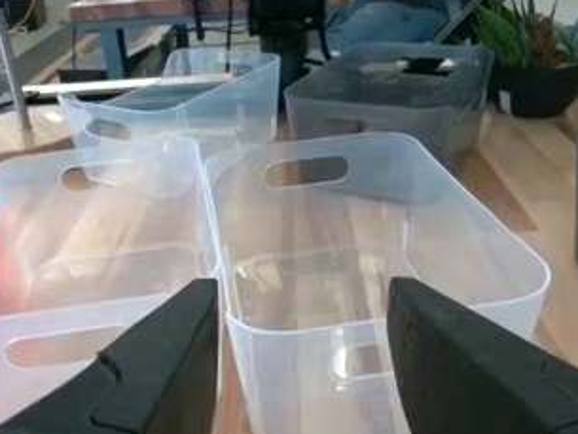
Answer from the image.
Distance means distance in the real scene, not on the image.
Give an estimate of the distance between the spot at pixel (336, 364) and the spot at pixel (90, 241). Roughly 11.1 inches
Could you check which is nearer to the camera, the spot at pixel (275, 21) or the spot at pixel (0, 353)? The spot at pixel (0, 353)
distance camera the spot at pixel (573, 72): Roughly 24.2 inches
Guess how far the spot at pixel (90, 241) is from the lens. Roughly 18.4 inches
